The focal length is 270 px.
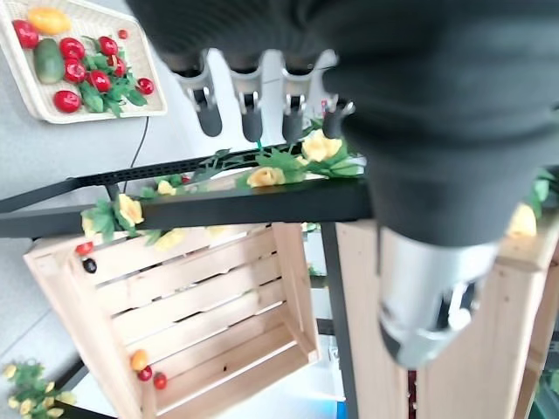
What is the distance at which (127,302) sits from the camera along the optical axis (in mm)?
498

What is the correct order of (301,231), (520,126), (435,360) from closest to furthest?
(520,126) → (435,360) → (301,231)

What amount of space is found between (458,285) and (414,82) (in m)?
0.054

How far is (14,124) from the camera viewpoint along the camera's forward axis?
68.9 centimetres

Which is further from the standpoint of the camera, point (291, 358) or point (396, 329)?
point (291, 358)

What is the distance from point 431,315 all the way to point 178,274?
519mm

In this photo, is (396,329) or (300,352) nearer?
(396,329)

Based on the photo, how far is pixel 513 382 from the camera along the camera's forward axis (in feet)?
0.508

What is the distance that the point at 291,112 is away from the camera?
179mm

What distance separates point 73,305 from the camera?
0.363 metres

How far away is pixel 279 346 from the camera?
0.645m

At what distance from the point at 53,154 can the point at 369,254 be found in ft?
3.139

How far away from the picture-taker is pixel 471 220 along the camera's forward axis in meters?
0.063

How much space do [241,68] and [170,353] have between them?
0.583m

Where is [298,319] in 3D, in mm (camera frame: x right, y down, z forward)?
(31, 221, 633)

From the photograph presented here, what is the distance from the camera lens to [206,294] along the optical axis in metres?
0.567

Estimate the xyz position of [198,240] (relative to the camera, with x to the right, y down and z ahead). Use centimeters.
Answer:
(-16.8, 3.0, 53.1)

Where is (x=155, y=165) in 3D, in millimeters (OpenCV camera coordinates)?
(-335, -154, 712)

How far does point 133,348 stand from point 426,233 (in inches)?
23.78

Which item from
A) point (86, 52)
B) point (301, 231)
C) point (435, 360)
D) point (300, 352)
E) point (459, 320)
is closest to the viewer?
point (459, 320)

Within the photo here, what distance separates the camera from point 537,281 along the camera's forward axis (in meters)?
0.135

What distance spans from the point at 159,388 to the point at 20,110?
773mm
